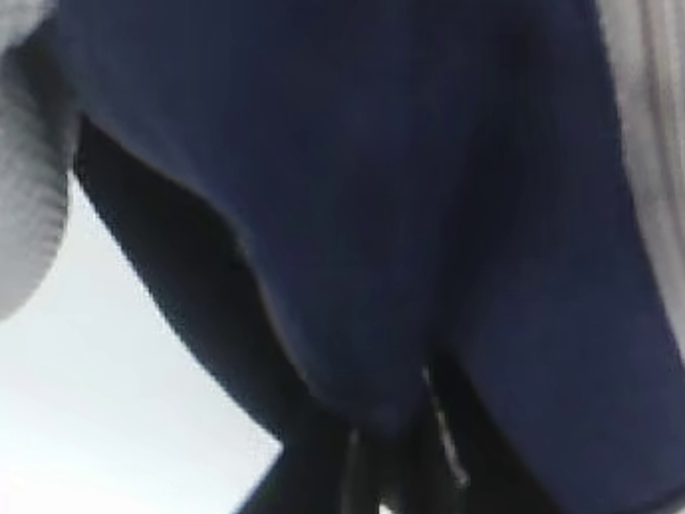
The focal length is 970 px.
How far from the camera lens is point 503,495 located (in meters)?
0.087

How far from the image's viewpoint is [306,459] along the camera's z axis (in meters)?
0.094

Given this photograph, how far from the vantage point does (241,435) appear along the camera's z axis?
1.122 ft

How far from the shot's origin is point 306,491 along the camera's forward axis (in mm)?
89

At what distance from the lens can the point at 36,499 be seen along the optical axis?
352mm

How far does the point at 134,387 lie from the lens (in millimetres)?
343

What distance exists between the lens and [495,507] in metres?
0.085
